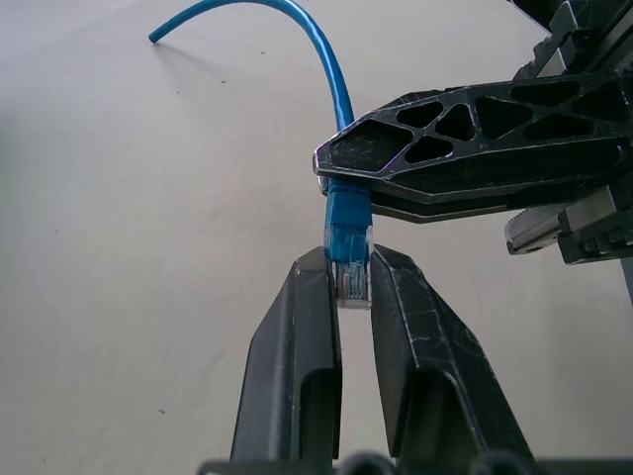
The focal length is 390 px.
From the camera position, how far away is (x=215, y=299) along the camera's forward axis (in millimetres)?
145

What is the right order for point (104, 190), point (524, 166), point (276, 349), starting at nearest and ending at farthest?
point (276, 349), point (524, 166), point (104, 190)

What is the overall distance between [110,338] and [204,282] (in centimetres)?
3.7

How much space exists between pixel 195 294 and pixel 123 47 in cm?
15.9

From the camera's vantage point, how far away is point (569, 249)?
0.108m

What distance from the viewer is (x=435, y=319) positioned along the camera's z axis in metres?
0.068

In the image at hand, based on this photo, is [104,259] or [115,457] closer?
[115,457]

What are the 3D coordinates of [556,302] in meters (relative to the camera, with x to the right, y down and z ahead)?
(0.115, 0.031, 0.185)

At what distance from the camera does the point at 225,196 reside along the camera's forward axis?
175mm

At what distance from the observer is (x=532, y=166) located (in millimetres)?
87

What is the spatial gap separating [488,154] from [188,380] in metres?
0.110

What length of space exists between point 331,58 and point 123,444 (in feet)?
0.423

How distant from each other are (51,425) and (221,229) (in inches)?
3.43

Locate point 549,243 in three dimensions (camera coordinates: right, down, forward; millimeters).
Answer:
(75, 2, 124)

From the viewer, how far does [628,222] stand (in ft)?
0.286

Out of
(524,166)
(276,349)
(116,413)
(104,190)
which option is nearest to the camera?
(276,349)

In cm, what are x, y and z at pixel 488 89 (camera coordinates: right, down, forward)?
(4.1, -3.6, 9.3)

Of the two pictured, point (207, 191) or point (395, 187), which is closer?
point (395, 187)

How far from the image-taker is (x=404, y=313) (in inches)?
2.71

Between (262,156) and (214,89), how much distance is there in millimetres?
55

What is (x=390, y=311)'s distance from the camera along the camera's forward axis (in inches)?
2.87

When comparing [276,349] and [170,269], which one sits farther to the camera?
[170,269]

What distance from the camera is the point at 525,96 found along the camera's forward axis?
0.093 metres
